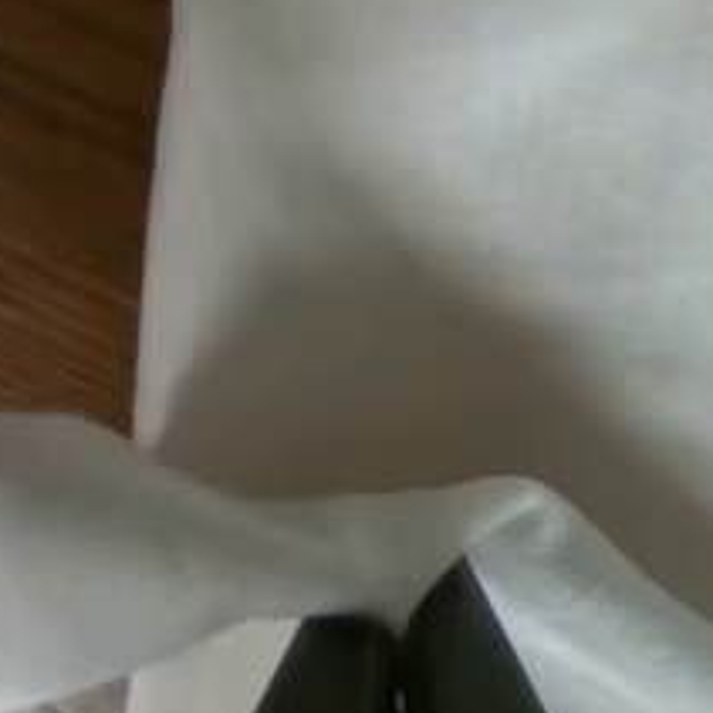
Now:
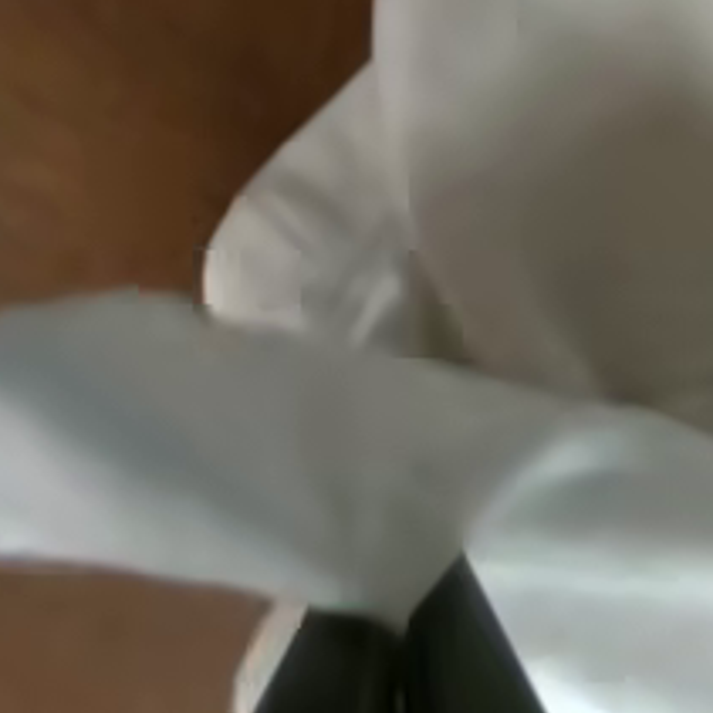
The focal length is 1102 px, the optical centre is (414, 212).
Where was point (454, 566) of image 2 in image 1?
on the gripper
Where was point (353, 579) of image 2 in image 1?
on the gripper
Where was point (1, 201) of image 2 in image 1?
out of view
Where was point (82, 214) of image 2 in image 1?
out of view
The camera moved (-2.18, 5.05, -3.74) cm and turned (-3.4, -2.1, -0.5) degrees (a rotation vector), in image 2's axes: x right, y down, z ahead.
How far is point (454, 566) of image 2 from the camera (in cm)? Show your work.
Match in image 1: it moves with the camera, so can't triangulate
Depth ≈ 8.7 cm
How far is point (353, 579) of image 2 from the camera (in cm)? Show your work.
Match in image 1: it moves with the camera, so can't triangulate
Depth ≈ 8.4 cm
